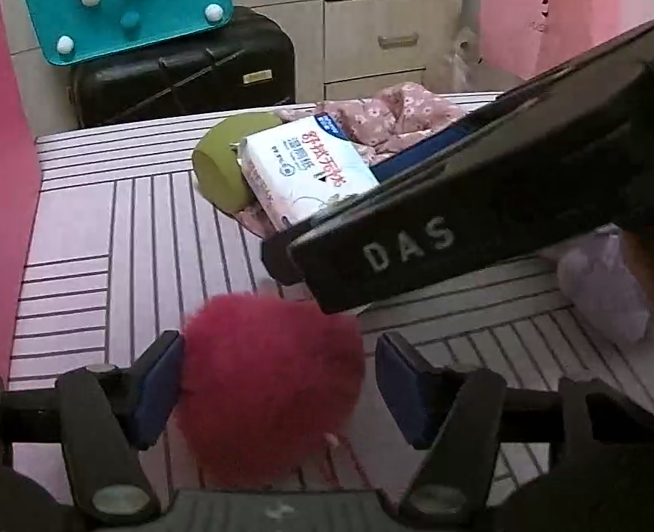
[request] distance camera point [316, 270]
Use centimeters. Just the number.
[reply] 11.3
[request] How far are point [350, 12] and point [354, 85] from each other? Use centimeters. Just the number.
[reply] 16.6
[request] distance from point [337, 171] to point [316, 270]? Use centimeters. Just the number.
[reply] 10.5
